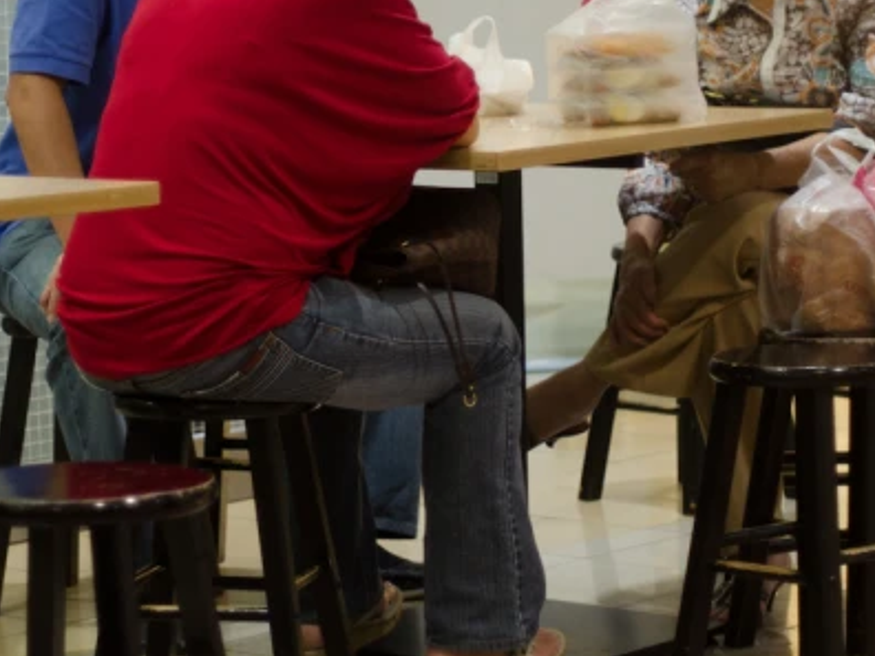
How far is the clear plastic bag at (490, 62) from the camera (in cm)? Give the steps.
Opposite edges: (470, 21), (518, 113)
True size ~ 17.4 cm
Size in the image = sqrt((518 - 470)**2 + (113 - 21)**2) = 104 px
Focal length ~ 2570 px
Distance from the camera = focal length * true size / size in the image = 2570 * 17.4 / 104 = 430.0 cm
